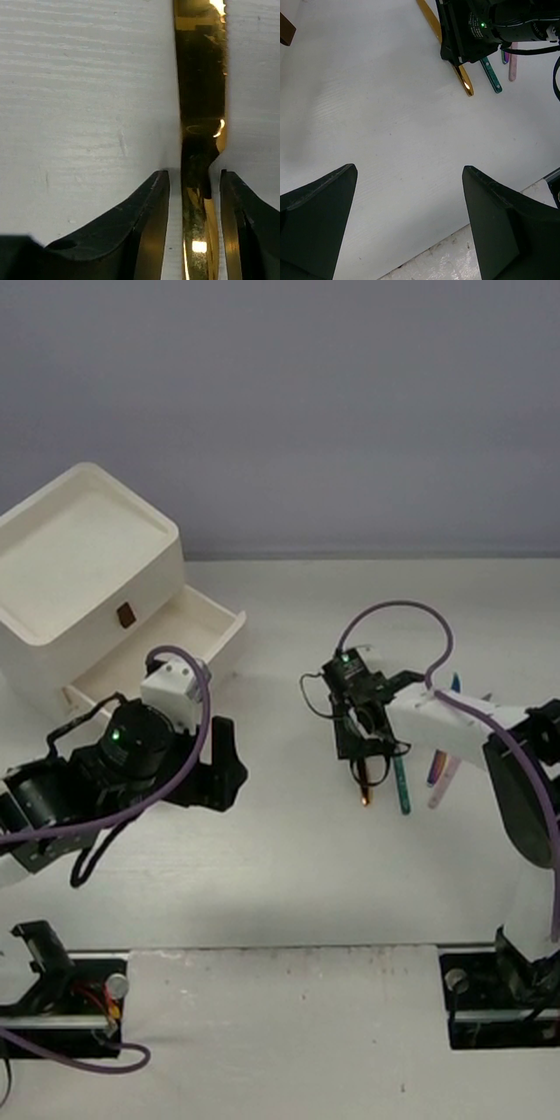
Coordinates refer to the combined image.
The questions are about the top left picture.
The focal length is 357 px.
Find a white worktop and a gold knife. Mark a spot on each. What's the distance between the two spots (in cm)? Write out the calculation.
White worktop: at (43, 49), depth ~ 12.9 cm
Gold knife: at (199, 77), depth ~ 13.4 cm
Gap across the image ~ 5.8 cm
Depth gap = 13.4 - 12.9 = 0.5 cm
Straight-line distance = sqrt(gap across the image**2 + depth gap**2) = sqrt(5.8**2 + 0.5**2) = 5.8 cm
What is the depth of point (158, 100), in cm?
13.8
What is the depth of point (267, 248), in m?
0.067
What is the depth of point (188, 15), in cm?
12.5
